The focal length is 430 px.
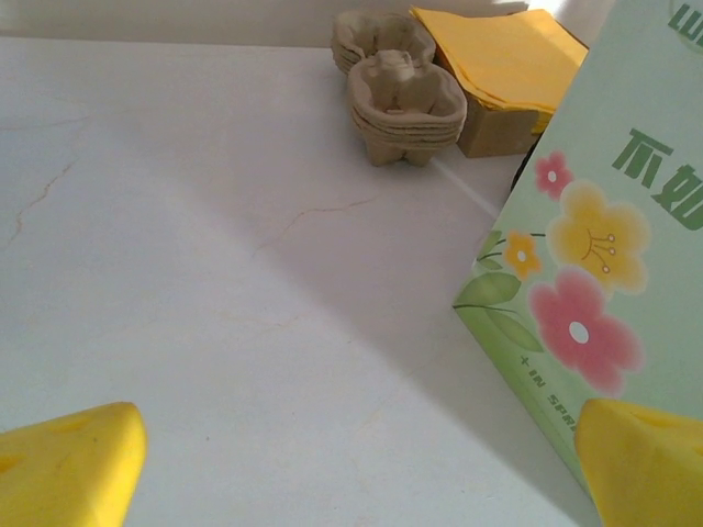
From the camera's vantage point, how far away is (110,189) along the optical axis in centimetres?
36.8

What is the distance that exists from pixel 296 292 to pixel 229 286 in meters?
0.050

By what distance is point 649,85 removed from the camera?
0.513 feet

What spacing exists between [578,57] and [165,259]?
1.700 feet

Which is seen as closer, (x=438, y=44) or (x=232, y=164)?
(x=232, y=164)

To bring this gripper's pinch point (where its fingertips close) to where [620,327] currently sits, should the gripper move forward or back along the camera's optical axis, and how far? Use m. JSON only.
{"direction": "forward", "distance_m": 0.107}

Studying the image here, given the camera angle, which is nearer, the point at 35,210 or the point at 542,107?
the point at 35,210

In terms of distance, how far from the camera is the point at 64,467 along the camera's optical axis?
0.070 m

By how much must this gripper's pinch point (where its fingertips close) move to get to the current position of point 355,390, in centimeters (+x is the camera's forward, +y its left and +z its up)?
(19.3, -0.1, -5.0)

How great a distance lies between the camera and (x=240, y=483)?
244 millimetres

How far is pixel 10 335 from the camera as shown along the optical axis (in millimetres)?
279

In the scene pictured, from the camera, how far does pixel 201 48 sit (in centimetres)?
52.7

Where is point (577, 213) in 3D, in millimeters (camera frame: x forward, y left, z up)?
(204, -107, 23)

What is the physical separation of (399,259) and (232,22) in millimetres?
403

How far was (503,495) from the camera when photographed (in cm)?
25.8

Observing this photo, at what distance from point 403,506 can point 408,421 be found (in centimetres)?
5.0

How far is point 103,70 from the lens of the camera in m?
0.472

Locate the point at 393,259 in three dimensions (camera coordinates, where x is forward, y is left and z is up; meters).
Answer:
(0.360, -0.035, 0.003)

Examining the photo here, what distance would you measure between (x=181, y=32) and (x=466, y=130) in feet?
1.250

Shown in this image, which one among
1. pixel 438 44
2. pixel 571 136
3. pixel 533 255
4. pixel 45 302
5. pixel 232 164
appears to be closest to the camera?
pixel 571 136

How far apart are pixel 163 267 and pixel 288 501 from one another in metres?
0.189

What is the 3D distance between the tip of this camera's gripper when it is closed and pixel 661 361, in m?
0.164

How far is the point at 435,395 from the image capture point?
29.2 cm

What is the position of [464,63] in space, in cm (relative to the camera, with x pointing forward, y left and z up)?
(45.7, -11.9, 21.3)

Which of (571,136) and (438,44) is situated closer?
(571,136)

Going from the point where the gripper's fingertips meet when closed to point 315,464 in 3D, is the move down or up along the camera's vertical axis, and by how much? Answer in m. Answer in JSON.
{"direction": "down", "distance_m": 0.085}

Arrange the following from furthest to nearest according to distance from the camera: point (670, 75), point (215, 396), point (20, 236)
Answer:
point (20, 236), point (215, 396), point (670, 75)
